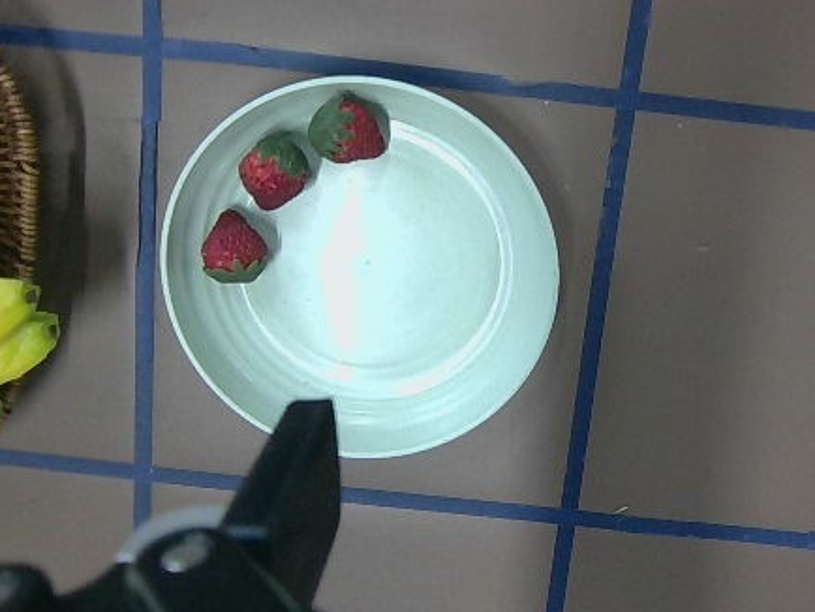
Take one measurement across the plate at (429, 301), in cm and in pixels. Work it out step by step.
Real span ≈ 19.6 cm
Opposite edges: (170, 200), (550, 330)
Apparent span = √((550 - 170)² + (330 - 200)²) = 402 px
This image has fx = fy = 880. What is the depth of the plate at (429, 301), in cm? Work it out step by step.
Depth = focal length × real span / apparent span = 880 × 19.6 / 402 = 42.9 cm
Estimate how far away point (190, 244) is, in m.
0.435
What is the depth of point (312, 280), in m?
0.450
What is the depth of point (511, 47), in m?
0.431
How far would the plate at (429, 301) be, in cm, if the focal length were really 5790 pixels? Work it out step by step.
Depth = focal length × real span / apparent span = 5790 × 19.6 / 402 = 282.3 cm
